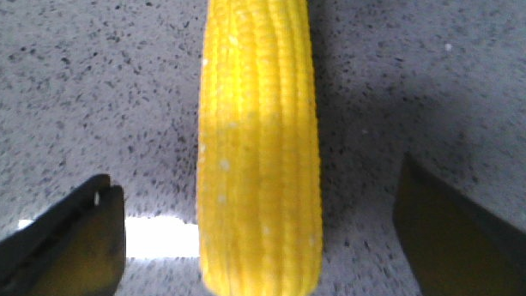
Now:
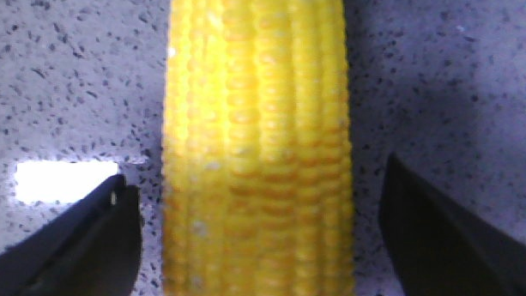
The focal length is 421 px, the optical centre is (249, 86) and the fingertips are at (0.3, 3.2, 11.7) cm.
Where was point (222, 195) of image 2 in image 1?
[238, 143]
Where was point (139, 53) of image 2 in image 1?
[178, 71]
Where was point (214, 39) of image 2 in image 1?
[232, 50]
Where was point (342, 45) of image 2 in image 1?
[310, 57]
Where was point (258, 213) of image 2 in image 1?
[259, 154]
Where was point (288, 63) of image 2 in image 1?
[276, 64]
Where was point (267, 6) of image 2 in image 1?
[263, 31]
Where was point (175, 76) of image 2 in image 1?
[208, 76]
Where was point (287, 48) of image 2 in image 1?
[275, 55]
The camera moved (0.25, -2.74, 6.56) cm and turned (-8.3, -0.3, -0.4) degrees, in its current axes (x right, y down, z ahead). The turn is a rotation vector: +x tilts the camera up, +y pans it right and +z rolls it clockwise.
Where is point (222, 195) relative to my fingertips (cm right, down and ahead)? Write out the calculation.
Match in image 1: (238, 143)
Lens distortion: small
Without the rotation = (238, 143) rotated by (8.3, 0.3, 0.4) degrees = (240, 82)
Shift in y = 82 − 195 = -113 px
Pixels from centre = 82 − 86 = -4 px
Depth = (focal length × move down − pixels from centre × move ahead) / shift = (421 × (-2.74) − (-4) × 6.56) / (-113) = (-1153.54 − (-26.24)) / (-113) = -1127.3 / (-113) = 10.0 cm
Right of the camera = (x − centre x) × depth / focal length = (222 − 249) × 10.0 / 421 = -0.6 cm
Down from the camera = (y − centre y) × depth / focal length = (195 − 86) × 10.0 / 421 = 2.6 cm
From the fingertips = (right, down, depth) − fingertips = (-0.6, 2.6, 10.0) − (0.3, 3.2, 11.7) = (-0.9, -0.6, -1.7) cm
Is that point where the fingertips would close? maybe
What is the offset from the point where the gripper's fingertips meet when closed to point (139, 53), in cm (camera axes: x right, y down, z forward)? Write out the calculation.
Match in image 1: (178, 71)
Lens distortion: small
Without the rotation = (178, 71) rotated by (8.3, 0.3, 0.4) degrees = (179, 9)
Shift in y = 9 − 53 = -44 px
Pixels from centre = 9 − 86 = -77 px
Depth = (focal length × move down − pixels from centre × move ahead) / shift = (421 × (-2.74) − (-77) × 6.56) / (-44) = (-1153.54 − (-505.12)) / (-44) = -648.42 / (-44) = 14.7 cm
Right of the camera = (x − centre x) × depth / focal length = (139 − 249) × 14.7 / 421 = -3.8 cm
Down from the camera = (y − centre y) × depth / focal length = (53 − 86) × 14.7 / 421 = -1.2 cm
From the fingertips = (right, down, depth) − fingertips = (-3.8, -1.2, 14.7) − (0.3, 3.2, 11.7) = (-4.1, -4.4, 3.0) cm
Is that point where the fingertips would close? no
